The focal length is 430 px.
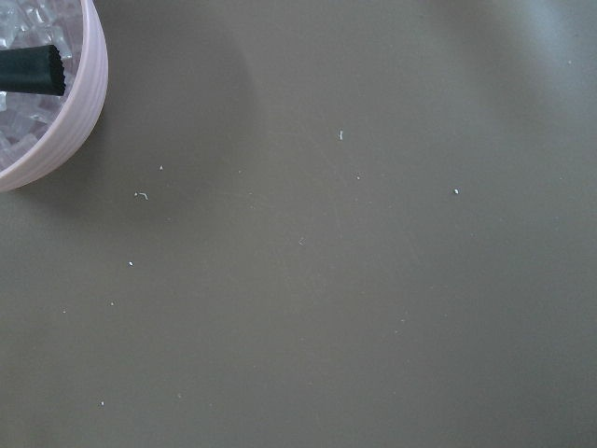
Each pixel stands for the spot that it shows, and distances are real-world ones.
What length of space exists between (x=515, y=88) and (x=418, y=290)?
179 millimetres

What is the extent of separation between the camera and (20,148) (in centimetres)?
30.1

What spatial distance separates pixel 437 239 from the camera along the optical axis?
0.34 metres

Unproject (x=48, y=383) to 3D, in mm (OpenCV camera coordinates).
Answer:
(-196, 123, 339)

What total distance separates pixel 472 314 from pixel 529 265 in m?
0.06

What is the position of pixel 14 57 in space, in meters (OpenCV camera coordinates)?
(-0.178, -0.106, 0.270)

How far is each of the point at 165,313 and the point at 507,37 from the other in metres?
0.35

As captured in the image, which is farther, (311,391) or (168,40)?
(168,40)

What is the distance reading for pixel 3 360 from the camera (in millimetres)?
341

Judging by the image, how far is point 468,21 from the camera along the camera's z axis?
349 millimetres

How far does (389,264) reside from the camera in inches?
13.30

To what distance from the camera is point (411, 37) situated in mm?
350

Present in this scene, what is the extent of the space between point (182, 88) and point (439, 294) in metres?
0.26

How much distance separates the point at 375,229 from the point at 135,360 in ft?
0.70

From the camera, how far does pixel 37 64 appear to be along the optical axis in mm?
272

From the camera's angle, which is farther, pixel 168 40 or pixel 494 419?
pixel 168 40

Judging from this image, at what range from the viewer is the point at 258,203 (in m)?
0.34

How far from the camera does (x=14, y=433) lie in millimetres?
337

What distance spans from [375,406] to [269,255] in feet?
0.46

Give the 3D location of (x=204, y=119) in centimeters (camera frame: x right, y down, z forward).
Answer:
(-7.6, -8.7, 35.0)
